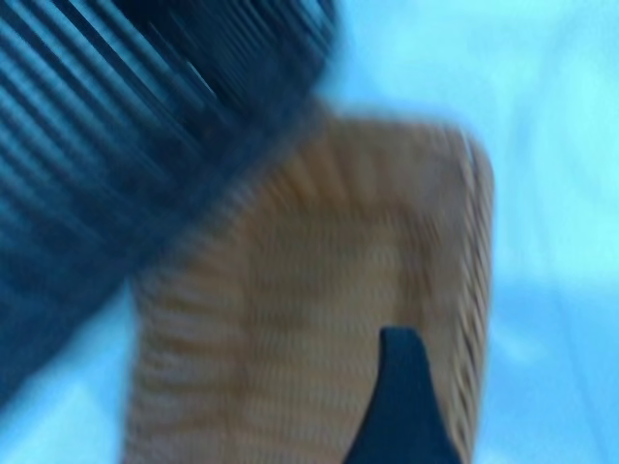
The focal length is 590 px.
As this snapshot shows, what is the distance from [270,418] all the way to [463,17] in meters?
0.282

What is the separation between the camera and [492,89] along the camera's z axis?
36.6 cm

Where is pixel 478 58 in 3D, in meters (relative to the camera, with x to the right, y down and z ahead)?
(0.101, -0.112, 0.370)

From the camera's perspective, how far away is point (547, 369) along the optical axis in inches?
13.37

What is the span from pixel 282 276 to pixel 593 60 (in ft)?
0.750

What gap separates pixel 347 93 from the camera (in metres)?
0.394

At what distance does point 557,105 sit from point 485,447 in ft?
0.672

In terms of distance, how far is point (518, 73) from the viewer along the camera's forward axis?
36.2 centimetres

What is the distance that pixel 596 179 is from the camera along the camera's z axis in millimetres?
345

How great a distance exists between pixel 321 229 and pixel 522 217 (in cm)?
12.4

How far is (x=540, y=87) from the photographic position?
0.358 metres

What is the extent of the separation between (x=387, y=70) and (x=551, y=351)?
0.660 feet

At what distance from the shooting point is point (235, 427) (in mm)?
386

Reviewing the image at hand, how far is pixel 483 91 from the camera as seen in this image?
1.206ft

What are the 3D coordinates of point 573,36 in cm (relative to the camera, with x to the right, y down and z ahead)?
(15.2, -12.1, 35.5)

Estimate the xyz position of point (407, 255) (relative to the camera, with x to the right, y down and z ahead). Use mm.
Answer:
(56, 10, 365)

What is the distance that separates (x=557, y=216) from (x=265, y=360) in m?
0.201

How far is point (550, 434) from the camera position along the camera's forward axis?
337 millimetres
